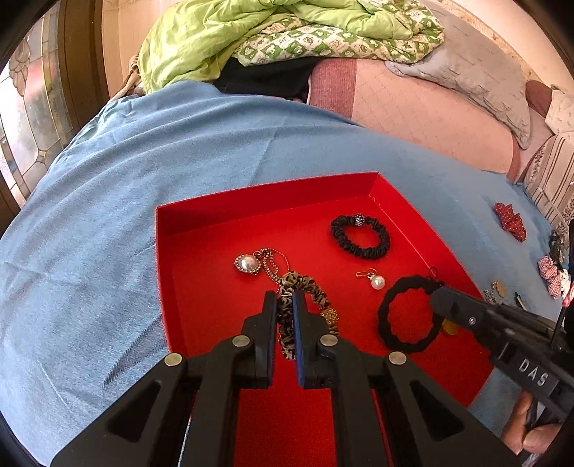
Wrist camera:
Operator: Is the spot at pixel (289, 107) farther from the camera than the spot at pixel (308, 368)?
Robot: Yes.
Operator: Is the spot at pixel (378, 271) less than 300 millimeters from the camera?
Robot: Yes.
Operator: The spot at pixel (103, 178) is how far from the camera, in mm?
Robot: 204 millimeters.
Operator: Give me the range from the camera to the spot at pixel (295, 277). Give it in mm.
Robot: 134 millimeters.
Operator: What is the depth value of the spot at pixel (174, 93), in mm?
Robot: 370 millimeters.
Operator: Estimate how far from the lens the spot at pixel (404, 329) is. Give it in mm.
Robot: 148 millimeters.
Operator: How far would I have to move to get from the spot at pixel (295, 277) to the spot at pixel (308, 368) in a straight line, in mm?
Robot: 69 millimeters.
